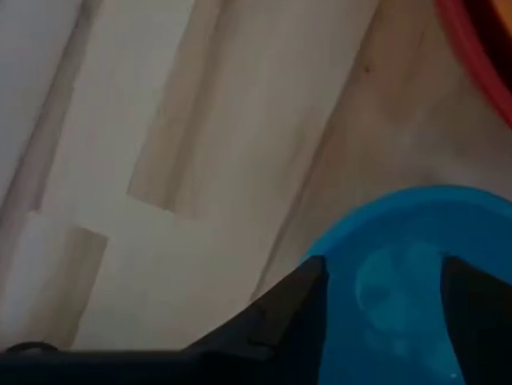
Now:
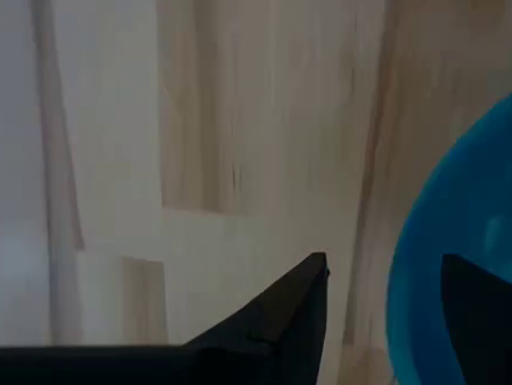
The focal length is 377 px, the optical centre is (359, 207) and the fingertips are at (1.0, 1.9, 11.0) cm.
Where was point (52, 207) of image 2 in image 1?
[23, 170]
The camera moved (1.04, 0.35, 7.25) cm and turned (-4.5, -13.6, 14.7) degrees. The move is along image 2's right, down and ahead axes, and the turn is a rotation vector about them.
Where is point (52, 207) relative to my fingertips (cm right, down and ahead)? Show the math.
In image 1: (23, 170)
Lens distortion: small
Corrected for the turn = (23, 170) rotated by (4.5, 13.6, -14.7) degrees = (154, 211)
Disparity in x = 154 − 52 = 102 px
Pixels from centre = 154 − 359 = -205 px
Depth = (focal length × move right − pixels from centre × move ahead) ÷ disparity = (377 × 1.04 − (-205) × 7.25) ÷ 102 = (392.08 − (-1486.25)) ÷ 102 = 1878.33 ÷ 102 = 18.4 cm
Right of the camera ≈ -15.2 cm
Down from the camera ≈ 0.0 cm
From the fingertips = (right, down, depth) − fingertips = (-15.2, 0.0, 18.4) − (1.0, 1.9, 11.0) = (-16.2, -1.9, 7.4) cm
Between the fingers? no
